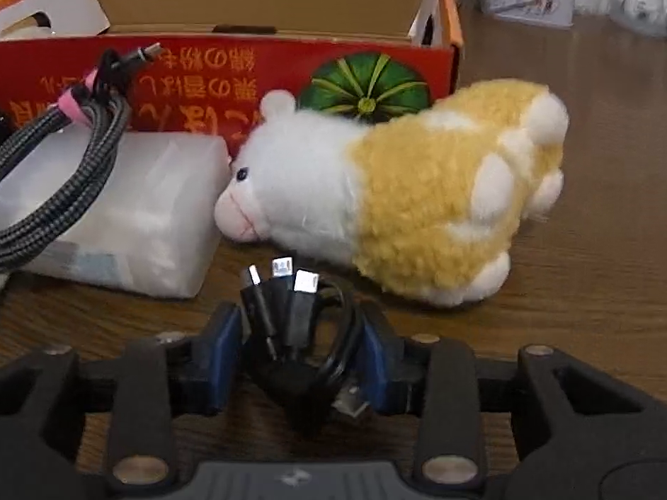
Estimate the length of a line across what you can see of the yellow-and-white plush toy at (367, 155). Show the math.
Real size ~ 11.4 cm
Endpoints: (264, 122), (544, 214)
Apparent size = sqrt((544 - 264)**2 + (214 - 122)**2) = 295 px
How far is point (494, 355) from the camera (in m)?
0.167
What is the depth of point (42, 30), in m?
0.390
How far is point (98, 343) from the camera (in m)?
0.173
